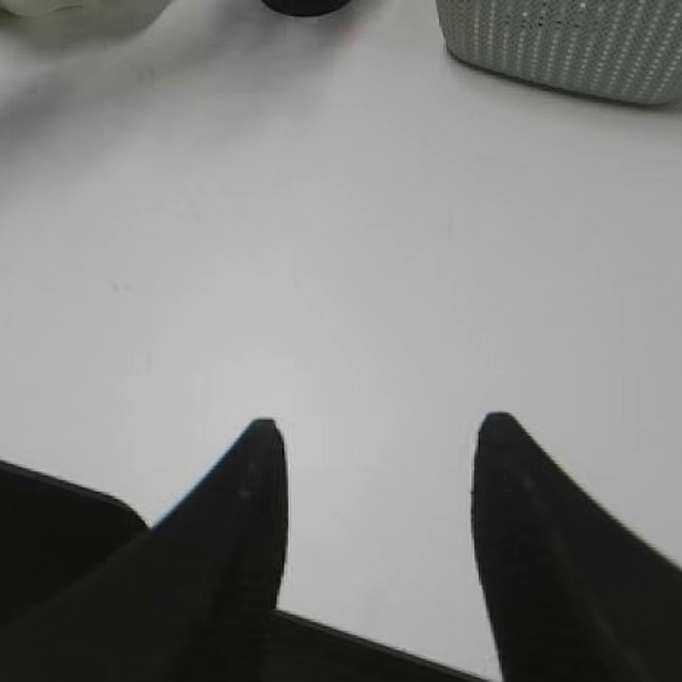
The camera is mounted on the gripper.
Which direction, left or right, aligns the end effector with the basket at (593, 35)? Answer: right
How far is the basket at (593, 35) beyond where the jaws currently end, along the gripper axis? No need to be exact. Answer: 35 cm
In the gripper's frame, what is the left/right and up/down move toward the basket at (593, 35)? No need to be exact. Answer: right: 13 cm and up: 5 cm
